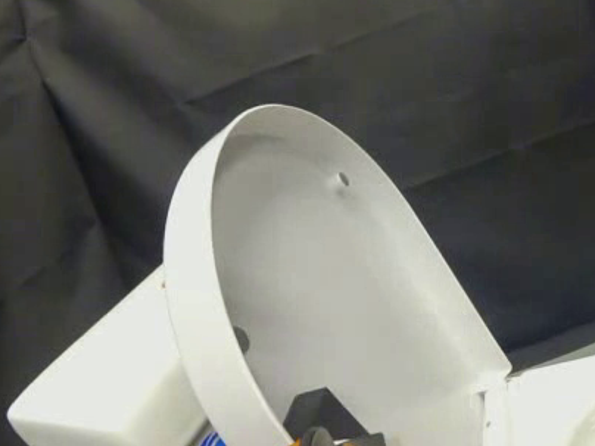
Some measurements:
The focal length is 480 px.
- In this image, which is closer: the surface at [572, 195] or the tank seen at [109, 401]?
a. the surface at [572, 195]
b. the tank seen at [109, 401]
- b. the tank seen at [109, 401]
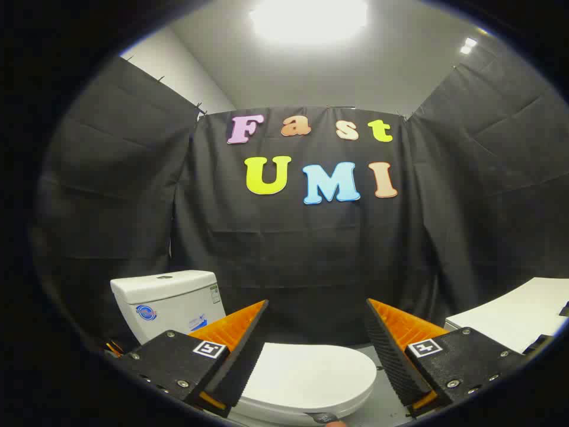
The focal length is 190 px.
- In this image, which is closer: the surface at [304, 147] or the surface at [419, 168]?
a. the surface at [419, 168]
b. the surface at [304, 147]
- a. the surface at [419, 168]
